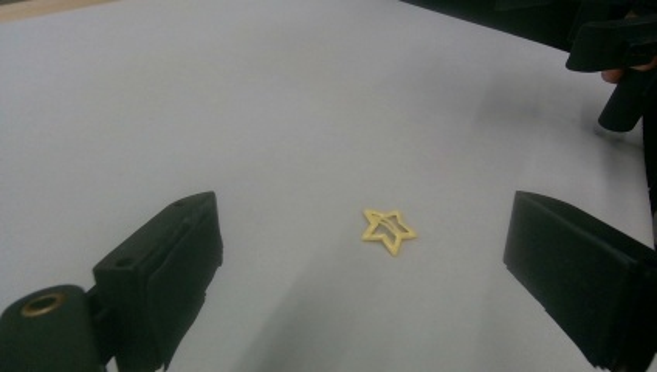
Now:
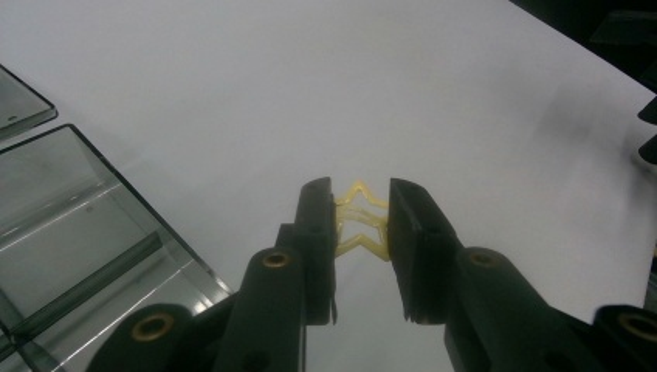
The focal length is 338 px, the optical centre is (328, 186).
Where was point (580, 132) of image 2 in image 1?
[528, 114]
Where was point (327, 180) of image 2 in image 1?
moved
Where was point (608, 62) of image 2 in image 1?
[542, 45]
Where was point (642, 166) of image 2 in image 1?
[610, 137]
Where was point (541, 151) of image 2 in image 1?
[485, 141]
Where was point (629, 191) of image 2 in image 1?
[603, 165]
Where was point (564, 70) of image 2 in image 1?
[497, 59]
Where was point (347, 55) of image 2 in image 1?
[238, 84]
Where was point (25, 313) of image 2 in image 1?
out of view
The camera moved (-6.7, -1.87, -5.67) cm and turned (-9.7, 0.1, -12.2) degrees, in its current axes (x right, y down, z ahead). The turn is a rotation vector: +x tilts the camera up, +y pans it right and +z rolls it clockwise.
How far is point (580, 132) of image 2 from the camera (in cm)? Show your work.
Match in image 1: (528, 114)
Lens distortion: small
Corrected for the turn = (528, 114) rotated by (9.7, -0.1, 12.2) degrees = (553, 99)
Disparity in y = 99 - 132 = -33 px
Pixels from centre = 99 - 186 = -87 px
Depth = (focal length * move down - pixels from centre * move ahead) / disparity = (338 * (-1.87) - (-87) * (-5.67)) / (-33) = (-632.06 - 493.29) / (-33) = -1125.35 / (-33) = 34.1 cm
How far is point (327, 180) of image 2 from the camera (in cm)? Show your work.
Match in image 1: it moved, so can't triangulate
Estimated depth ≈ 10.7 cm
